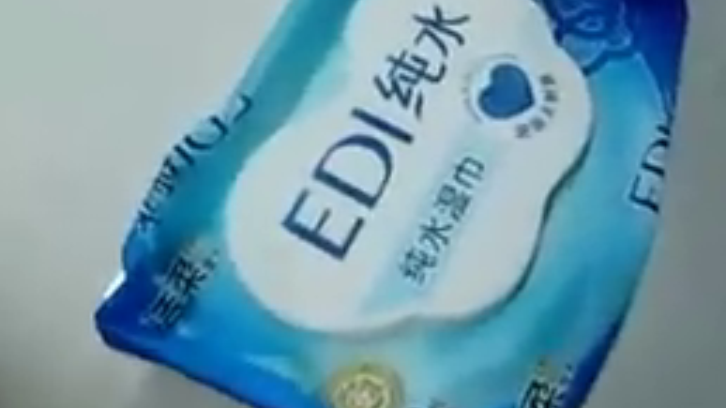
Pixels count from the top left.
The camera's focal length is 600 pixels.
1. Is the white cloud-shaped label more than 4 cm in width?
yep
